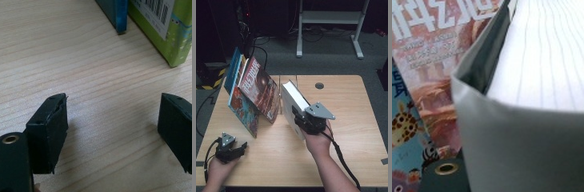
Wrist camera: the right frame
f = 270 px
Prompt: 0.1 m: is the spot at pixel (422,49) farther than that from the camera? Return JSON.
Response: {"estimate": true}

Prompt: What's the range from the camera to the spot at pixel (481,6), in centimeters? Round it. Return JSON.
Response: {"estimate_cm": 32}

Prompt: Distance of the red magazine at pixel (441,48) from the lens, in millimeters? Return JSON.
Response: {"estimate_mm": 283}

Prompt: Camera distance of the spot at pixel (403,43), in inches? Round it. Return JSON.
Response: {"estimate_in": 10}

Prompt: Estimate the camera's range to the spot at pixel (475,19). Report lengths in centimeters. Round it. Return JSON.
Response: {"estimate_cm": 31}

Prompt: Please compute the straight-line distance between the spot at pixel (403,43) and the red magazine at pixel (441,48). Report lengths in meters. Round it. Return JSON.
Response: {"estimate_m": 0.04}

